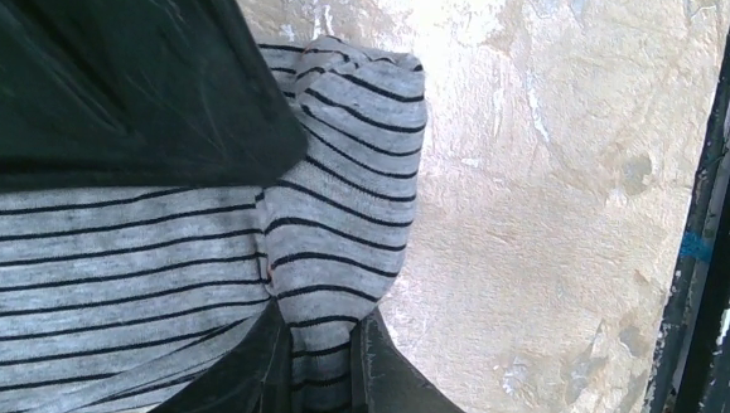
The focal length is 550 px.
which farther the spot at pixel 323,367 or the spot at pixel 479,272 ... spot at pixel 479,272
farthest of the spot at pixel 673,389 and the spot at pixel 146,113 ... spot at pixel 673,389
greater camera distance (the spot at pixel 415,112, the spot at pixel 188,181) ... spot at pixel 415,112
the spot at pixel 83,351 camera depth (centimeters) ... 13.4
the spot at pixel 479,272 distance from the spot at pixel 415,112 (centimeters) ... 5.8
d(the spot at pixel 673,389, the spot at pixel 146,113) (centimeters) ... 19.9
